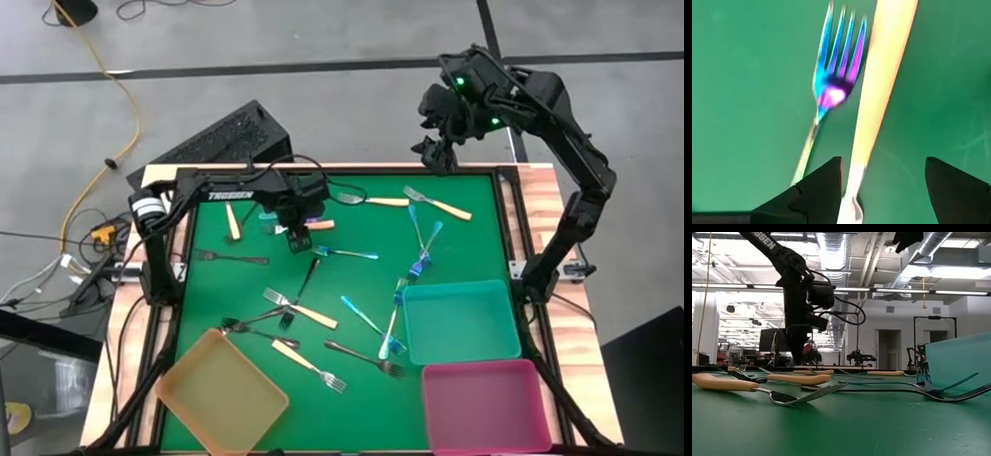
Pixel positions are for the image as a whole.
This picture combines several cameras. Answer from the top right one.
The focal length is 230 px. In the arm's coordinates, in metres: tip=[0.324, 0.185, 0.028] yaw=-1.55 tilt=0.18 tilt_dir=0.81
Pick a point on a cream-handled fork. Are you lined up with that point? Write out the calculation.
Cream-handled fork: at (872, 105)
Going straight down, the gripper lands at: (886, 148)
Gap right in the picture ≈ -0.008 m
Gap up in the picture ≈ 0.027 m
Picture right, in the arm's axes = (cos(yaw), sin(yaw)) = (cos(-1.55), sin(-1.55)) = (0.021, -1.000)
Picture up, in the arm's axes = (-sin(yaw), cos(yaw)) = (1.000, 0.021)
Move = gap right × picture right + gap up × picture up = -0.008 × (0.021, -1.000) + 0.027 × (1.000, 0.021) = (0.027, 0.009) m
New position = tip + move = (0.324, 0.185) + (0.027, 0.009) = (0.351, 0.194) m
Distance to move = √(0.027² + 0.009²) = 0.028 m
Lined up (within 0.02 m)? 0.028 ≥ 0.02, so no
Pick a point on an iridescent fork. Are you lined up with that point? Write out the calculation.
Iridescent fork: at (833, 90)
Going straight down, the gripper lands at: (886, 148)
Gap right in the picture ≈ -0.031 m
Gap up in the picture ≈ 0.035 m
Picture right, in the arm's axes = (cos(yaw), sin(yaw)) = (cos(-1.55), sin(-1.55)) = (0.021, -1.000)
Picture up, in the arm's axes = (-sin(yaw), cos(yaw)) = (1.000, 0.021)
Move = gap right × picture right + gap up × picture up = -0.031 × (0.021, -1.000) + 0.035 × (1.000, 0.021) = (0.034, 0.032) m
New position = tip + move = (0.324, 0.185) + (0.034, 0.032) = (0.358, 0.217) m
Distance to move = √(0.034² + 0.032²) = 0.047 m
Lined up (within 0.02 m)? 0.047 ≥ 0.02, so no
